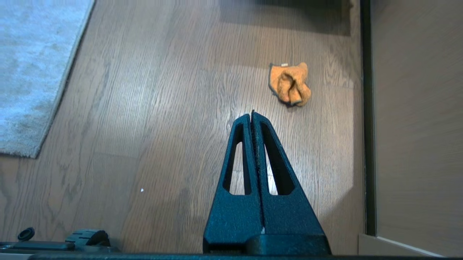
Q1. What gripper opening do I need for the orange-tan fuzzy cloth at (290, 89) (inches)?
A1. 4.3

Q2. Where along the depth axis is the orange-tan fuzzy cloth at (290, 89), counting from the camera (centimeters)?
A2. 67.9

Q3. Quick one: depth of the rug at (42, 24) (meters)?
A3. 0.758

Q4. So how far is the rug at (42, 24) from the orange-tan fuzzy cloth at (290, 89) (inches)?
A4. 32.5

